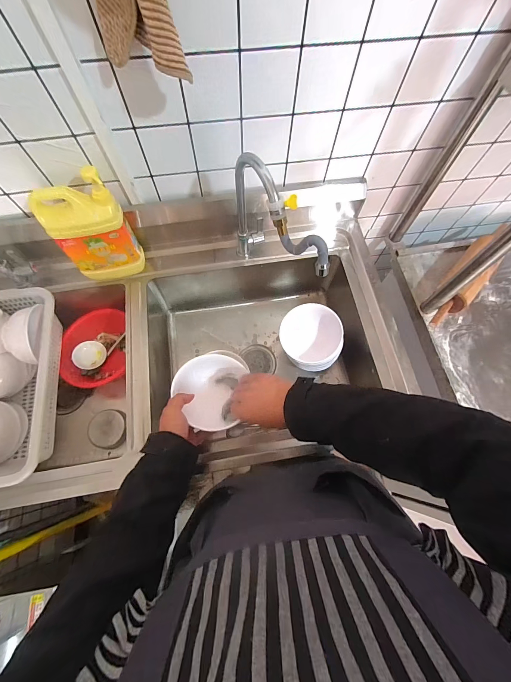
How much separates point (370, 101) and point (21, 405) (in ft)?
3.434

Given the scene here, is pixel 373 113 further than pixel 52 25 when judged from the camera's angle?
Yes

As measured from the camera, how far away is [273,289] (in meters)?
0.880

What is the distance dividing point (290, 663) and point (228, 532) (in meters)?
0.184

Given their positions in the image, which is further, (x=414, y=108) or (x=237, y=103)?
(x=414, y=108)

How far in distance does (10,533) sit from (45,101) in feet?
3.497

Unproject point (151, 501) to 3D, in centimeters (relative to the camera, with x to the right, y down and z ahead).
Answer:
(-14.4, 22.1, 39.5)

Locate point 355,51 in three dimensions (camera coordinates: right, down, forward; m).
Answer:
(0.167, -0.482, 0.477)

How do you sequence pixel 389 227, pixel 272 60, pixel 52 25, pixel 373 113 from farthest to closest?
pixel 389 227, pixel 373 113, pixel 272 60, pixel 52 25

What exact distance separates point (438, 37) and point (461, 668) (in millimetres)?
790

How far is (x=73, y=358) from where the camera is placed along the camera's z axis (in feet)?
2.611

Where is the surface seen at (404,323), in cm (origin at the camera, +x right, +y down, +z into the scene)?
(45.7, -5.4, 87.8)

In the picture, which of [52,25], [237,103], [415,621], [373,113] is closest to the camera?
[415,621]

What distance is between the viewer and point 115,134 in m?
0.529

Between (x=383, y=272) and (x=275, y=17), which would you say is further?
(x=383, y=272)

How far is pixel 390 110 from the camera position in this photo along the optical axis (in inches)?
22.79

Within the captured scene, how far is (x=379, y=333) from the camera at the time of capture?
664mm

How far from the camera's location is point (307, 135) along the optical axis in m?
0.599

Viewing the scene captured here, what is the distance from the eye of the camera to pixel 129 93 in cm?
48.6

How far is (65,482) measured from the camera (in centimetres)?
105.6

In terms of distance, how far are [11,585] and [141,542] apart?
108.9 centimetres

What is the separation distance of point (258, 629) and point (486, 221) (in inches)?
50.08

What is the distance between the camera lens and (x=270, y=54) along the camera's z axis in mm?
466
